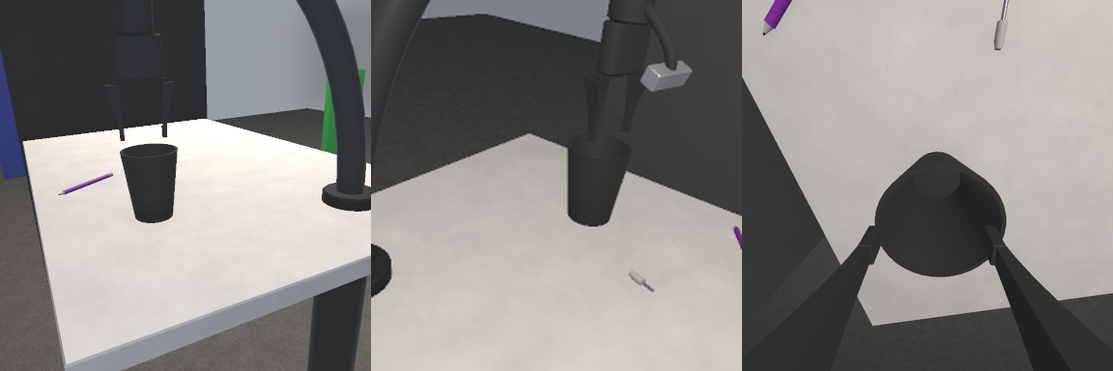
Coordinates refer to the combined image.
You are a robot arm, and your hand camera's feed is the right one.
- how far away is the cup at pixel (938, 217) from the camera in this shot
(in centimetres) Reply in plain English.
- The depth of the cup at pixel (938, 217) is 20.6 centimeters.
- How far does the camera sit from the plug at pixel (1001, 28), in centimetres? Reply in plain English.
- The estimated depth of the plug at pixel (1001, 28) from the camera is 16.8 centimeters.
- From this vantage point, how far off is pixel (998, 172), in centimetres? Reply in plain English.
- The camera is separated from pixel (998, 172) by 22.8 centimeters.
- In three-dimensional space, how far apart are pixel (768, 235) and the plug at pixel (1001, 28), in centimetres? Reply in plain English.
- The vector from pixel (768, 235) to the plug at pixel (1001, 28) has a length of 68.7 centimeters.
